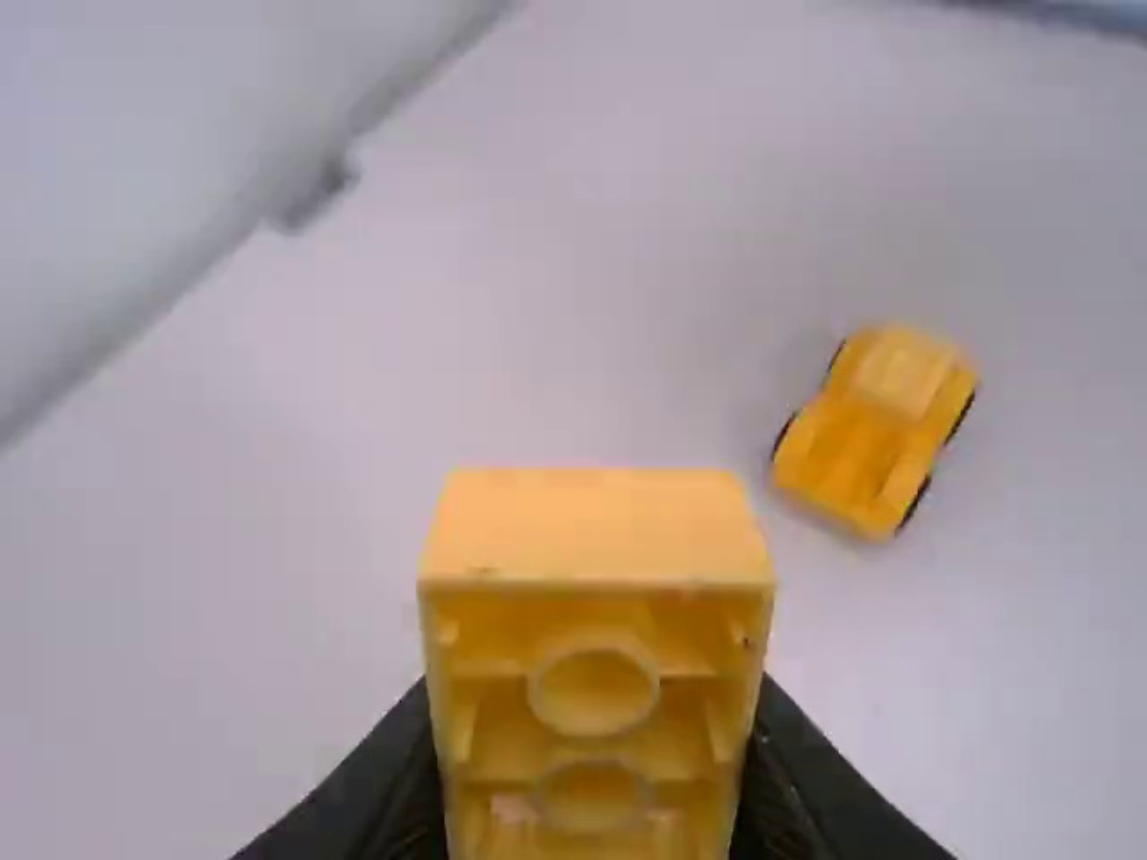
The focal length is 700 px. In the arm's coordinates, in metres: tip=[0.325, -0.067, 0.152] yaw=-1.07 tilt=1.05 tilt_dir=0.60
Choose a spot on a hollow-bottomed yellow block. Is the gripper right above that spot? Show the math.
Hollow-bottomed yellow block: pixel (601, 527)
Where the gripper would land: (592, 690)
Offset right in the picture ~ 0.006 m
Offset up in the picture ~ 0.009 m
Picture right, in the arm's axes = (cos(yaw), sin(yaw)) = (cos(-1.07), sin(-1.07)) = (0.480, -0.877)
Picture up, in the arm's axes = (-sin(yaw), cos(yaw)) = (0.877, 0.480)
Move = offset right * picture right + offset up * picture up = 0.006 * (0.480, -0.877) + 0.009 * (0.877, 0.480) = (0.011, -0.001) m
Target = tip + move = (0.325, -0.067) + (0.011, -0.001) = (0.336, -0.068) m
Length of the move = sqrt(0.011**2 + (-0.001)**2) = 0.011 m
Lined up (within 0.02 m)? 0.011 < 0.02, so yes
